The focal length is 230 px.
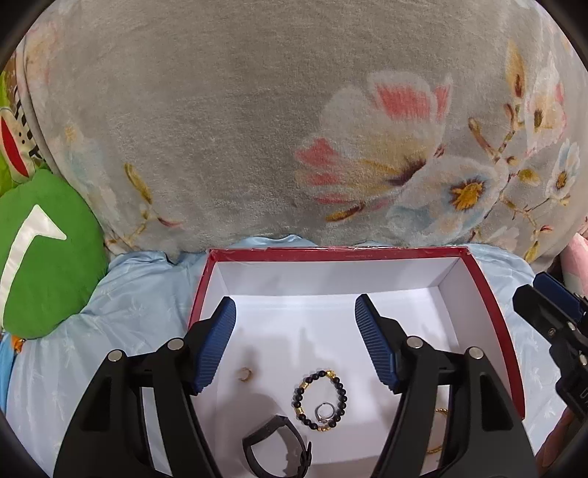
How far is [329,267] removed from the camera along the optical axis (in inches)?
9.90

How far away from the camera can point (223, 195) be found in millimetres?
280

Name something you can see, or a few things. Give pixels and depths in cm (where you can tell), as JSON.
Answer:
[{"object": "small gold ring", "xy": [244, 374]}, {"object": "black band", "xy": [290, 441]}, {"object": "grey floral blanket", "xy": [257, 129], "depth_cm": 21.3}, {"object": "black-and-gold bead bracelet", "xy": [305, 390]}, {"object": "green cushion", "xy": [40, 250]}, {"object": "silver ring", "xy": [324, 411]}]

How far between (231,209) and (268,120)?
13.7cm

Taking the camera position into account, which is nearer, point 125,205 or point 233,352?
point 233,352

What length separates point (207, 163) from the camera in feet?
0.79

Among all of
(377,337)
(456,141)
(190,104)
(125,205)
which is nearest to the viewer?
(377,337)

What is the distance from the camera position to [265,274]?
0.26 m

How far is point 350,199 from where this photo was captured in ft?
0.93

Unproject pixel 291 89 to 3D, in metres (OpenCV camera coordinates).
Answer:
(-0.002, -0.139, 0.179)

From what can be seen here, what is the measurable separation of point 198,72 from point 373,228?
12.25 inches

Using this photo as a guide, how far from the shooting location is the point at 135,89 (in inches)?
6.27

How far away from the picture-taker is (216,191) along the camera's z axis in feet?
0.90

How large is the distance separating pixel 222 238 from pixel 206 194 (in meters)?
0.08

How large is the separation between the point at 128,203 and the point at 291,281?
271mm

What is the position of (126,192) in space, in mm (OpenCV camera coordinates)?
(-246, -68, 262)

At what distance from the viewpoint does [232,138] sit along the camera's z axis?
21.9 centimetres

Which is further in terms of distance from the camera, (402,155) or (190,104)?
(402,155)
